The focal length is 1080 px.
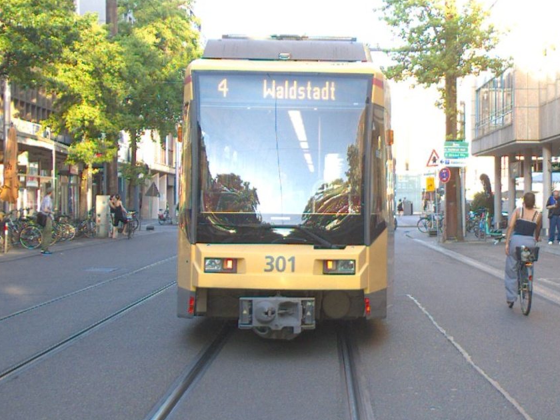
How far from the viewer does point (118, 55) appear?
1630 inches

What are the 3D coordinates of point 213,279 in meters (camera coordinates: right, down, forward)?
(-0.65, 0.65, 10.74)

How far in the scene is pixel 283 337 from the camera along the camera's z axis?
11.0m

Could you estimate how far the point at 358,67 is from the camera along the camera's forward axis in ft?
37.4

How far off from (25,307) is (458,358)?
812cm

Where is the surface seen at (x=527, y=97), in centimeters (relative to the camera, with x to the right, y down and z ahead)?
(1048, -458, 4498)

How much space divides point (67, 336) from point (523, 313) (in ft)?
21.5

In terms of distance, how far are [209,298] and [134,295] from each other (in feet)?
25.0

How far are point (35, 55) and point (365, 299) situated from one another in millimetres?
18973

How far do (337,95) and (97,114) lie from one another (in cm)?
3161

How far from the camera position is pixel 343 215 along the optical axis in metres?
11.1

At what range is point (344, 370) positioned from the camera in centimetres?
1002

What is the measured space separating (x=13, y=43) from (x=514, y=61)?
20978 millimetres

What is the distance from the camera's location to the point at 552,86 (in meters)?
43.0

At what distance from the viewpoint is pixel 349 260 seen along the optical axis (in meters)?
10.7

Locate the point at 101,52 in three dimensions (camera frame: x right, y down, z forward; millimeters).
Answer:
(-6935, -5868, 42863)

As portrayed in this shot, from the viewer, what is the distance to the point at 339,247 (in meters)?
10.9

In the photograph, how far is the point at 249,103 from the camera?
11379 millimetres

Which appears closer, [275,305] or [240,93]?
[275,305]
